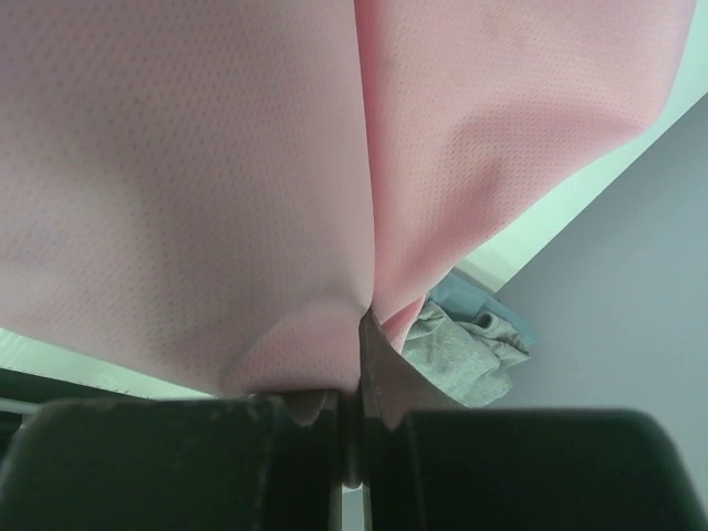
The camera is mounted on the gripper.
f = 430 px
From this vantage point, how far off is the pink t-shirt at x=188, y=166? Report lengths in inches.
Close to 3.4 in.
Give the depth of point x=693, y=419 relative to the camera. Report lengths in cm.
Point x=693, y=419 sits about 35.2 cm away.
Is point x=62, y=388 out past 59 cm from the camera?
Nope
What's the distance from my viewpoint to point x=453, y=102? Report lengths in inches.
It's 5.2 in away.
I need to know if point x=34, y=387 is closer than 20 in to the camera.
Yep
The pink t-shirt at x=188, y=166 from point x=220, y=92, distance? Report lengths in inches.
Close to 0.6 in.
